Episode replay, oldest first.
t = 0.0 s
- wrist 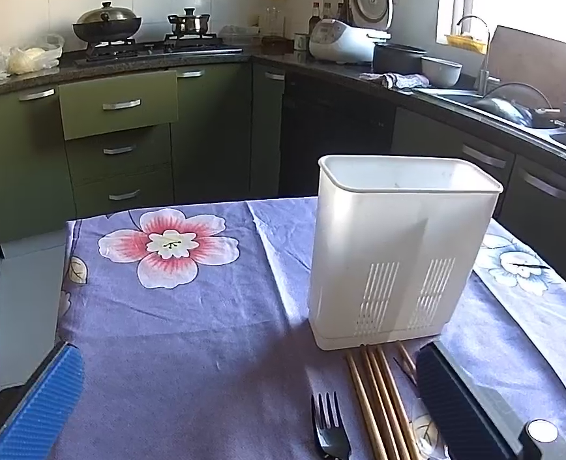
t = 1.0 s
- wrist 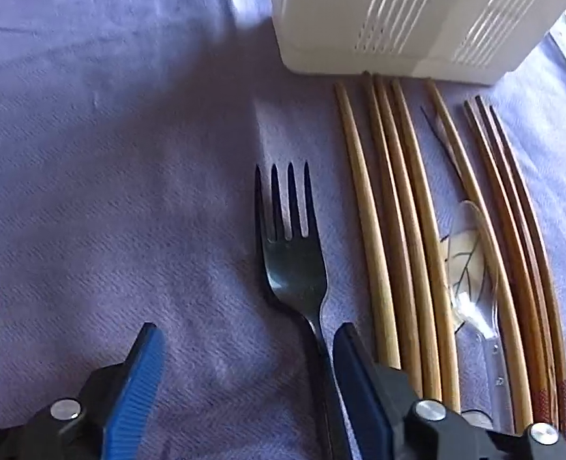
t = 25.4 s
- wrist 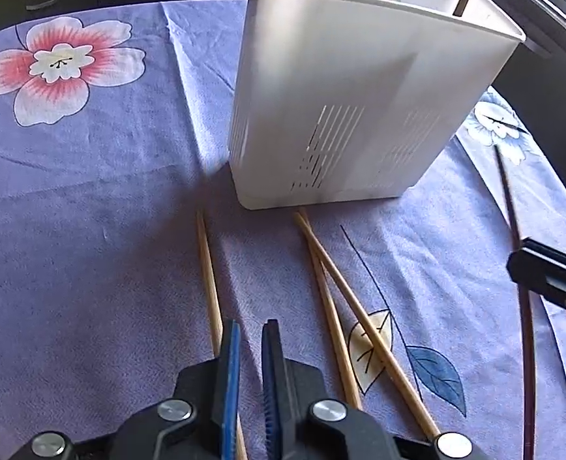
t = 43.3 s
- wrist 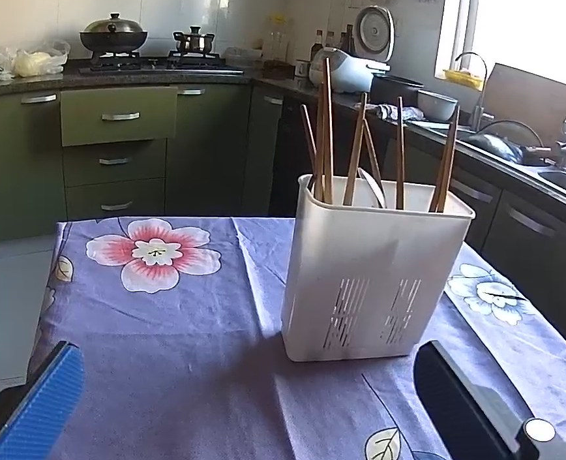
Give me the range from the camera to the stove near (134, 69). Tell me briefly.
1.58 m or so.
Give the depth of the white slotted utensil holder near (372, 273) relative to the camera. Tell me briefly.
Roughly 0.31 m from the viewpoint.
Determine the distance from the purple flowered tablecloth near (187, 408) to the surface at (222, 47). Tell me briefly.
Estimated: 2.26 m.
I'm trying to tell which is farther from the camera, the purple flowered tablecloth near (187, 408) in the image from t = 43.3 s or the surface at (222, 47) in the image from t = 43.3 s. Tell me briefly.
The surface at (222, 47) in the image from t = 43.3 s is the farther one.
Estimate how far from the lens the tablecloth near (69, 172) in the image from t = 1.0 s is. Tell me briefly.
Its depth is about 0.15 m.
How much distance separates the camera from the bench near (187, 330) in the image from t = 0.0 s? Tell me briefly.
I'd estimate 0.35 m.
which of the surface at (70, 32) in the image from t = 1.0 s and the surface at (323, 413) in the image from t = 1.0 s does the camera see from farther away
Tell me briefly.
It's the surface at (70, 32) in the image from t = 1.0 s.
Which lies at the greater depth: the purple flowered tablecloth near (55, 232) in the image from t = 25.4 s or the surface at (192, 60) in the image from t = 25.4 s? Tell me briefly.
The surface at (192, 60) in the image from t = 25.4 s is further away.
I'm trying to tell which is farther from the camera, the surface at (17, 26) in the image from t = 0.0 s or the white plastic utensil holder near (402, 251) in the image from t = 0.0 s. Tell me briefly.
The surface at (17, 26) in the image from t = 0.0 s is further away.
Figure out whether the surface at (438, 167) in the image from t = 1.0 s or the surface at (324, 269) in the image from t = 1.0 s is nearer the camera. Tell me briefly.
The surface at (324, 269) in the image from t = 1.0 s is closer.
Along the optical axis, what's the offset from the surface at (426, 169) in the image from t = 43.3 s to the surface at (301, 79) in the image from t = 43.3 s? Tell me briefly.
Around 0.81 m deeper.
